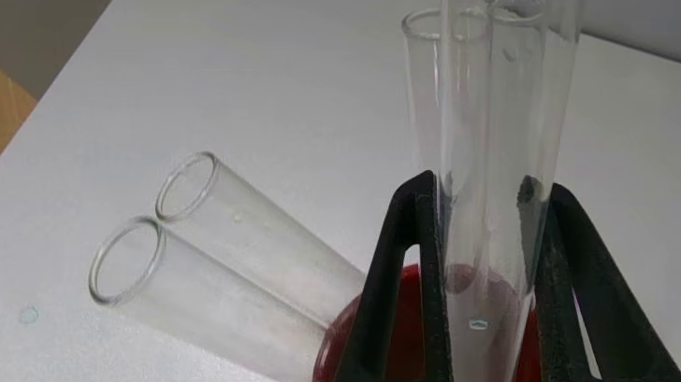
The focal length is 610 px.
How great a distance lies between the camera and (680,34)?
29.3 centimetres

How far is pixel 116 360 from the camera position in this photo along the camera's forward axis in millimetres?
295

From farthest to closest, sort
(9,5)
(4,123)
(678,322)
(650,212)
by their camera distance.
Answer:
(4,123), (9,5), (650,212), (678,322)

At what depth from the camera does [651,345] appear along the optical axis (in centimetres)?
7.8

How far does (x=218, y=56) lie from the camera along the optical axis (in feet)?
1.187

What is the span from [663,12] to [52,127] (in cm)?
33.0

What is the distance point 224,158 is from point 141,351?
105 mm

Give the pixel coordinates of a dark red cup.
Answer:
(404, 321)

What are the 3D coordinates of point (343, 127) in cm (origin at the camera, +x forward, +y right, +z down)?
(32.8, 0.3, -3.4)

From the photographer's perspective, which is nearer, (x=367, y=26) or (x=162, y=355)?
(x=162, y=355)

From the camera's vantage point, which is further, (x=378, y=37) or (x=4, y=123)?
(x=4, y=123)

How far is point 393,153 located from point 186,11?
0.522 feet

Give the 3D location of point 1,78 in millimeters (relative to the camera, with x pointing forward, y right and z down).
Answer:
(1410, -707, -236)

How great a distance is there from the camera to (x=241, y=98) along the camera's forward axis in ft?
1.137

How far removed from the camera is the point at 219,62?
0.360m

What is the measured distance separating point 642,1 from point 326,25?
0.568 feet

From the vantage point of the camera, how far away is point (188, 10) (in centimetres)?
38.0

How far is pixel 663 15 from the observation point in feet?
0.944
